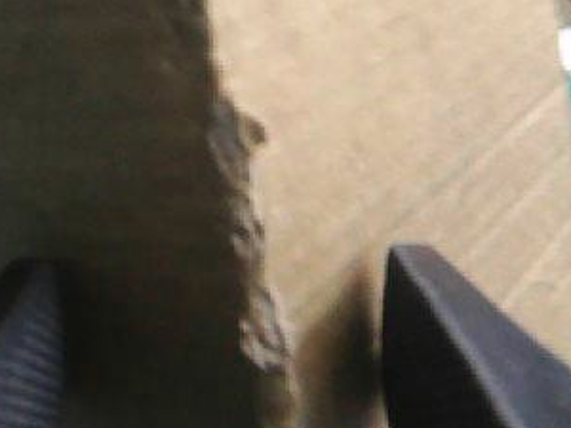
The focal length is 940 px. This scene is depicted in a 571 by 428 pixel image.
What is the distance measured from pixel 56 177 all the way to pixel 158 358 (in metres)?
0.025

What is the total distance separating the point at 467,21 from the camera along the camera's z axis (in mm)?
161

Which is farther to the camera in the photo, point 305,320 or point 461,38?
point 461,38

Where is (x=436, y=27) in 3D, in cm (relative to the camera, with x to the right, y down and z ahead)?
(2.4, -3.0, 15.0)

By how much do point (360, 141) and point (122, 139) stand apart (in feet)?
0.116

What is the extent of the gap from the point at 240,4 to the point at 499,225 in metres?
0.086

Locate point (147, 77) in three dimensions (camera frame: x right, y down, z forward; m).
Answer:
(-0.015, -0.015, 0.102)

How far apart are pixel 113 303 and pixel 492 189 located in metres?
0.079

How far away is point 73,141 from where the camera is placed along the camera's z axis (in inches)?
4.31

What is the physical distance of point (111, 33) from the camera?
0.101 metres

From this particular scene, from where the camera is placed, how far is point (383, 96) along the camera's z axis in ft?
0.437

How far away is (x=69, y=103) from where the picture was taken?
108mm

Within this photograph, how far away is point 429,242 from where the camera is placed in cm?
14.6

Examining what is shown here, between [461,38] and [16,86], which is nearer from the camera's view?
[16,86]

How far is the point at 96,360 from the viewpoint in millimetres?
122

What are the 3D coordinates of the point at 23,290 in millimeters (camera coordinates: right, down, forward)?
(-29, 8, 104)

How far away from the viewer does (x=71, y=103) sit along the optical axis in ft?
0.353

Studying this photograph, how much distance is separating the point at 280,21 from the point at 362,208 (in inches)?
1.19

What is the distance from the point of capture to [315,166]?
0.116m

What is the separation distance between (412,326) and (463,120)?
2.37 inches

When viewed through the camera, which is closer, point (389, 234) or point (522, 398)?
point (522, 398)
